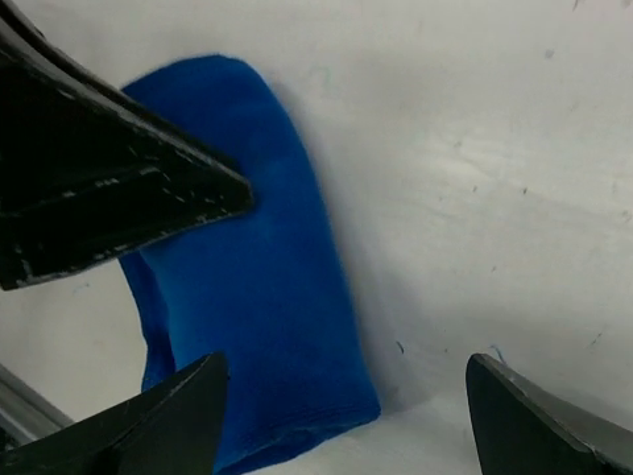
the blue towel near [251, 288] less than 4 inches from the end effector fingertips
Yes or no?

Yes.

